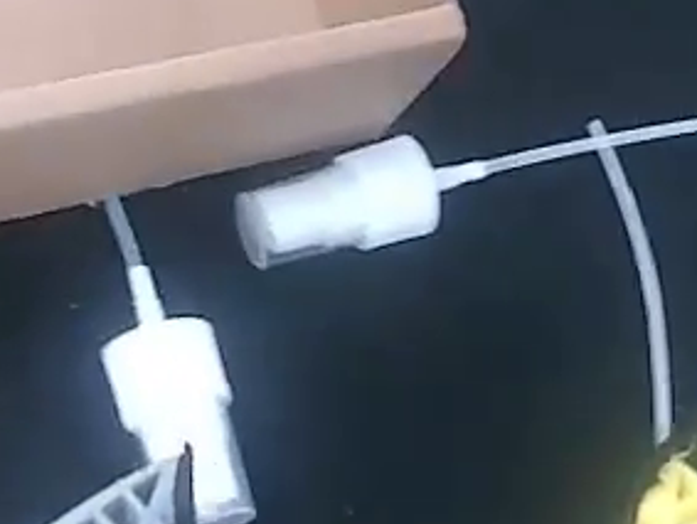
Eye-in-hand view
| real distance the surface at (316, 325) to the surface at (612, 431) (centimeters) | 7.6 |
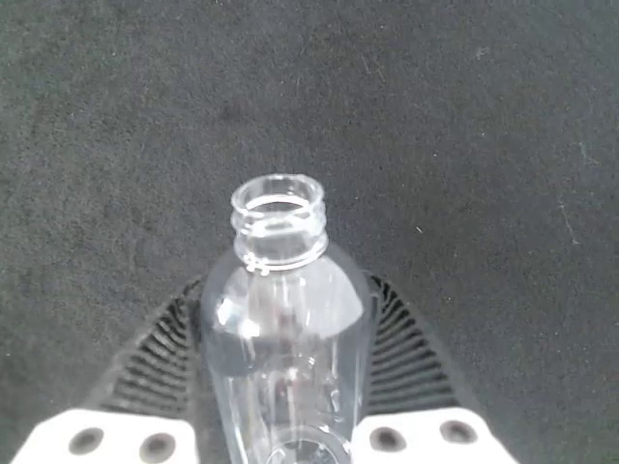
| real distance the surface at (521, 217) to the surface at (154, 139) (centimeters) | 17.1 |
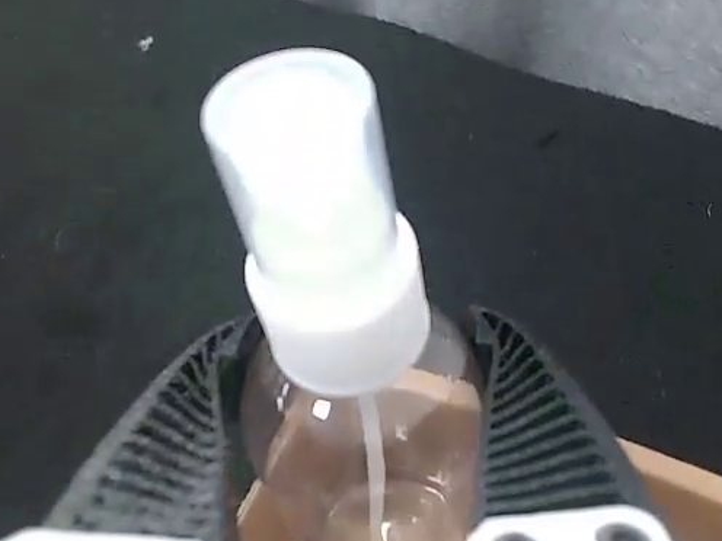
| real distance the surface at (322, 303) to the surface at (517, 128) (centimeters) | 20.7 |
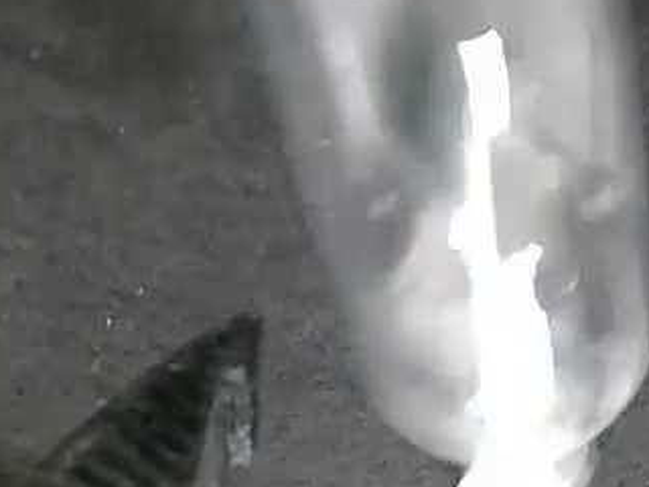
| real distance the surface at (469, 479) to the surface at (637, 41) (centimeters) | 10.0 |
